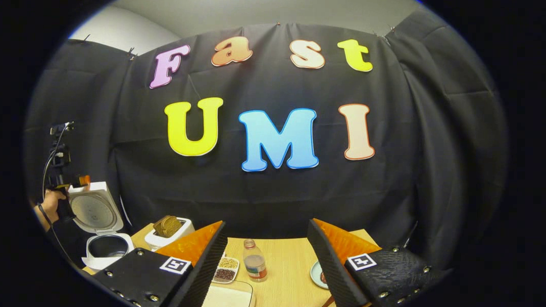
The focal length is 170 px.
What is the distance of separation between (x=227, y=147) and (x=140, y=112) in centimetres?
59.7

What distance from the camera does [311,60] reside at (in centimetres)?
68.7

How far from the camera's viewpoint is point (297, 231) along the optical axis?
0.712 metres

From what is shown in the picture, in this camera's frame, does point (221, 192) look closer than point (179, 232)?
No

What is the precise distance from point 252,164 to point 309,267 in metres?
0.527

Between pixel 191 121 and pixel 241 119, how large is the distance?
0.808ft

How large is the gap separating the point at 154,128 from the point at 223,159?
44.1cm

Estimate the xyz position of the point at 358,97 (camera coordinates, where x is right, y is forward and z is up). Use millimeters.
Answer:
(427, 687, 314)

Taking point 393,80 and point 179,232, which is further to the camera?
point 393,80

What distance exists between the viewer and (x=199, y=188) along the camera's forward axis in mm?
713

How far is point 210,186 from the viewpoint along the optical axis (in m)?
0.713

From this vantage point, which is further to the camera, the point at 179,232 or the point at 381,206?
the point at 381,206

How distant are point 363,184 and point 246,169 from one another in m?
0.555

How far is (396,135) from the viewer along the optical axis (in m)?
0.660

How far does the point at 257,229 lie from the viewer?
2.357ft

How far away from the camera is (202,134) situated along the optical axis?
0.700 meters

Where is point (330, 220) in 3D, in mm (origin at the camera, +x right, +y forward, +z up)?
(283, 699, -363)

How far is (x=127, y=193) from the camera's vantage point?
67.8cm

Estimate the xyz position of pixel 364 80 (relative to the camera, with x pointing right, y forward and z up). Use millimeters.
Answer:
(481, 682, 428)

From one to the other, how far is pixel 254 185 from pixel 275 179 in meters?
0.097

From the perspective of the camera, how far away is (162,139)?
69.3cm
